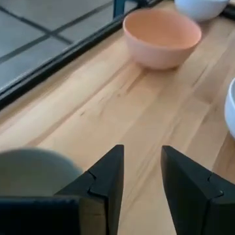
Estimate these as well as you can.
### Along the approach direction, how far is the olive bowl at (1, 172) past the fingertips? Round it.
9cm.

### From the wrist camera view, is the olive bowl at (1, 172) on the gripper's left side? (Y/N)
Y.

